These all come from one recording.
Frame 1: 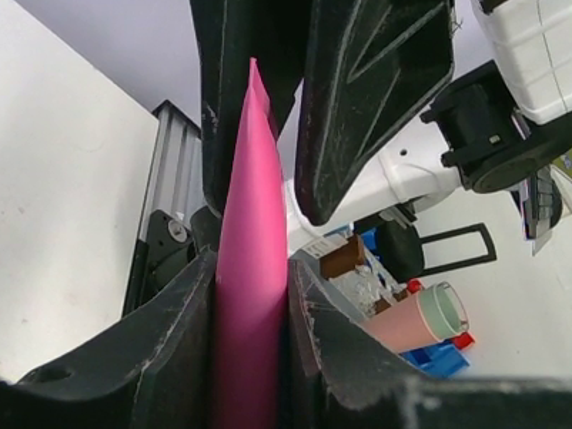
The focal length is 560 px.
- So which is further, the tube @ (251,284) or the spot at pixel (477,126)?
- the spot at pixel (477,126)
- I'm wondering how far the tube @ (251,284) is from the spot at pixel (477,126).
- 15.9 inches
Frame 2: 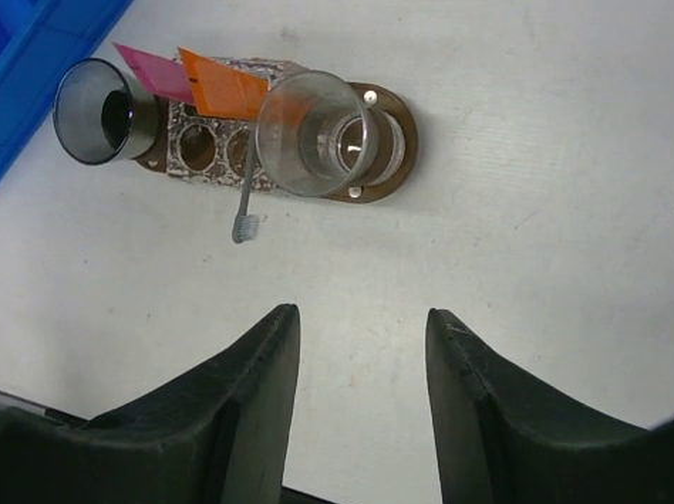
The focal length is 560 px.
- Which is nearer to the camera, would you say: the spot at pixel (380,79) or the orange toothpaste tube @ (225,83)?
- the orange toothpaste tube @ (225,83)
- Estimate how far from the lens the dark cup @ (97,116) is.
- 19.3 inches
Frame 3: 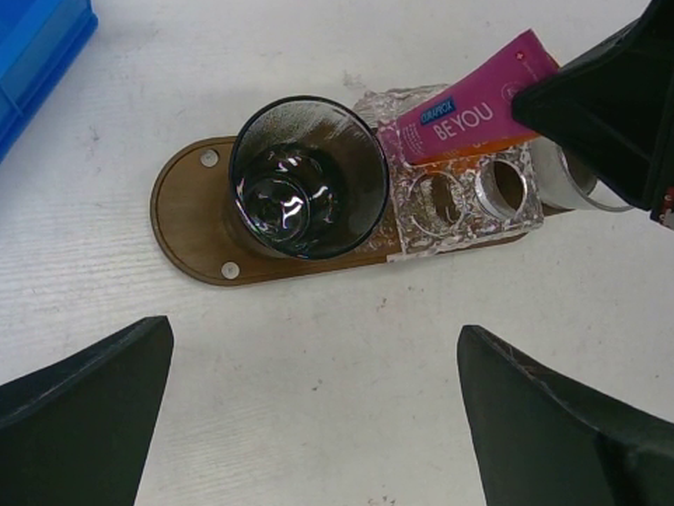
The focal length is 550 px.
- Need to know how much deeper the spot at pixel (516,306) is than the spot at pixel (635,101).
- 10.3 inches
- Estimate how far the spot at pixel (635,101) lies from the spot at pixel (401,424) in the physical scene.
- 11.6 inches
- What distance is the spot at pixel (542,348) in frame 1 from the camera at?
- 93.3 inches
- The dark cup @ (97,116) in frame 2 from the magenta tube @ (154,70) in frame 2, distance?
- 5.3 inches
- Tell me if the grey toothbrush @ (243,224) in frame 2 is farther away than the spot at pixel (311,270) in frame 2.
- no
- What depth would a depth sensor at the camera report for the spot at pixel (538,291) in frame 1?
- 96.1 inches
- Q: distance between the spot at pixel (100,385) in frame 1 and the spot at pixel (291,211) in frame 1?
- 17.4 inches
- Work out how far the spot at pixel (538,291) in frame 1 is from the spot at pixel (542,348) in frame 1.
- 9.4 inches
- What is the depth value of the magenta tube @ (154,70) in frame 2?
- 15.1 inches
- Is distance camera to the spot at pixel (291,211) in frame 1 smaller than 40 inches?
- yes
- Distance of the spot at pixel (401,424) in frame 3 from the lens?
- 16.6 inches
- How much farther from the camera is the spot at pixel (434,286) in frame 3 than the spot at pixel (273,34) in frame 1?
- 11.0 inches
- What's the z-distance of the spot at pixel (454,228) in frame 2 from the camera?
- 18.6 inches
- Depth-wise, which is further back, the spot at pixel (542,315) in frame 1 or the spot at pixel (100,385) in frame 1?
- the spot at pixel (542,315) in frame 1
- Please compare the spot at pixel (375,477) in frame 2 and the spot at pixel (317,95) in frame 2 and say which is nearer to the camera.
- the spot at pixel (317,95) in frame 2
